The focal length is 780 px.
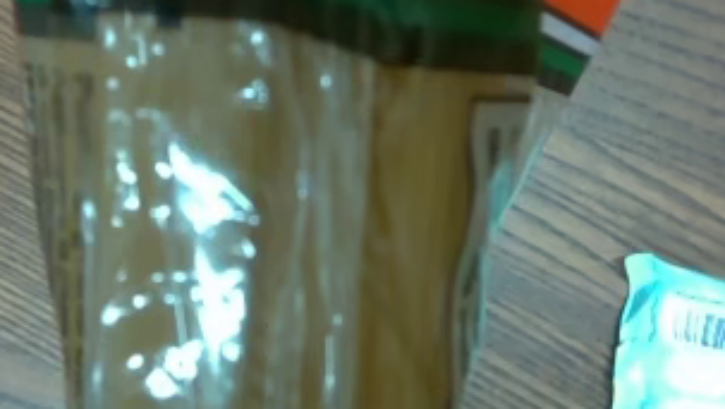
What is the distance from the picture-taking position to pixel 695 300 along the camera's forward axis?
0.916 feet

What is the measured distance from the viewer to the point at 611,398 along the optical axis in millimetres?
290

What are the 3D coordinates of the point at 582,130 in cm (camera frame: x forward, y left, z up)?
(29.5, -7.9, 2.8)

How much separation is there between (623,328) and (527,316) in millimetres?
33

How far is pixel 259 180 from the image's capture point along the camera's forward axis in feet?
0.185

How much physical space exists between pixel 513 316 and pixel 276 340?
242mm

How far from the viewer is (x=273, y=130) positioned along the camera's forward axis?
5.6 cm

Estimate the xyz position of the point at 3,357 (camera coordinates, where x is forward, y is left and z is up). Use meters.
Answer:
(0.275, 0.132, -0.057)

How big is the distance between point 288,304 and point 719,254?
10.77 inches

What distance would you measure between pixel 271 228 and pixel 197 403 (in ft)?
0.046

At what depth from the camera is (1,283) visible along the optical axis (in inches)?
10.85

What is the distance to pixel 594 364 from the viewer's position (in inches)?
11.46

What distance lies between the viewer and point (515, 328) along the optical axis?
11.40 inches

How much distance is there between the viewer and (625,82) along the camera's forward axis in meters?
0.297

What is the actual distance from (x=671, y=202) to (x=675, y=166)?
0.013 m

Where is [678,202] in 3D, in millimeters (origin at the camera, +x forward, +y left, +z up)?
(296, -113, 1)

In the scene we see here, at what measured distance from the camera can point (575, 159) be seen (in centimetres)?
29.5
